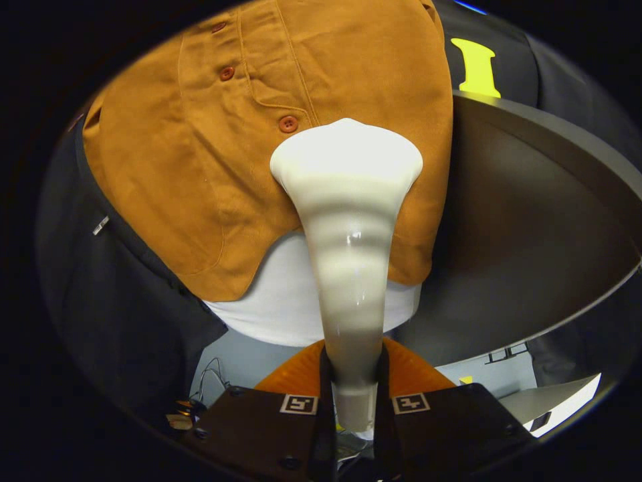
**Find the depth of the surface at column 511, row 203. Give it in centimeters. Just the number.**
8.4

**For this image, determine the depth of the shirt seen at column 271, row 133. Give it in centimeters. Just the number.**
14.9

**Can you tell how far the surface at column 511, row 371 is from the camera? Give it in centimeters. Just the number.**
62.9

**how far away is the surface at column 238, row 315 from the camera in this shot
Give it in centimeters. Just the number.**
29.7

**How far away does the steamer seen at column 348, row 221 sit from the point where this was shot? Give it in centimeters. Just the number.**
11.9

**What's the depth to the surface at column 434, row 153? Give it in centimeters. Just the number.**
14.4

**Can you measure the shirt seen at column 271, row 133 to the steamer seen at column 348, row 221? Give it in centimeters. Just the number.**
10.5

